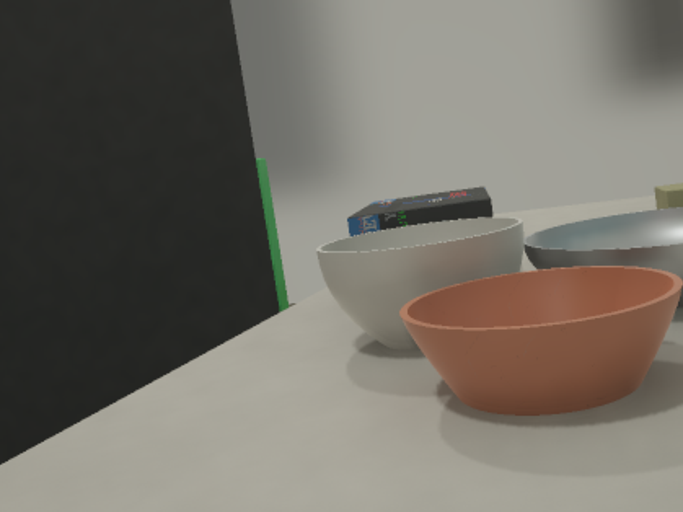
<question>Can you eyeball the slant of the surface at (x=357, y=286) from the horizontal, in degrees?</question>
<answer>76</answer>
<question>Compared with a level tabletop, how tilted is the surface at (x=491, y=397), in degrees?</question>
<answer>60</answer>
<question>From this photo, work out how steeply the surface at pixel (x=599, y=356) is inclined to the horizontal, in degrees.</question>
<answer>63</answer>
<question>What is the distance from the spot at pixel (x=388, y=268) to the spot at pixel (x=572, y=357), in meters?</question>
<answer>0.15</answer>
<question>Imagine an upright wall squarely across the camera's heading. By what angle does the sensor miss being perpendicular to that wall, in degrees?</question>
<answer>83</answer>
